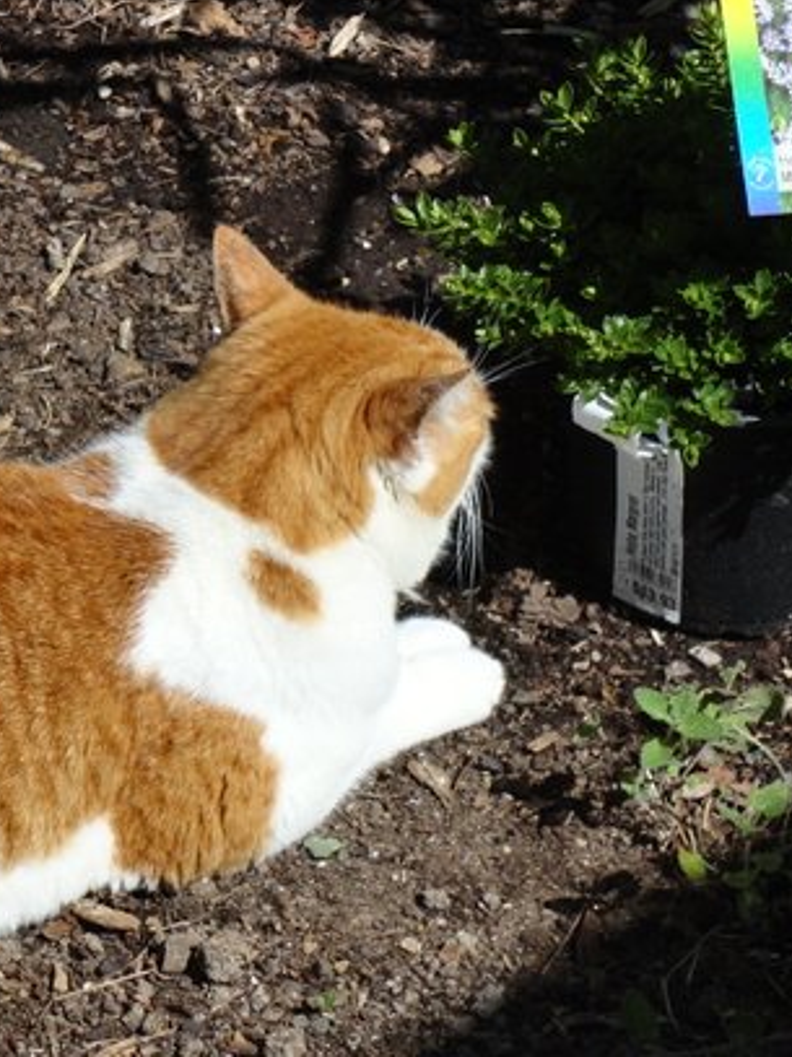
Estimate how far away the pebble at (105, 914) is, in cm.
353.1
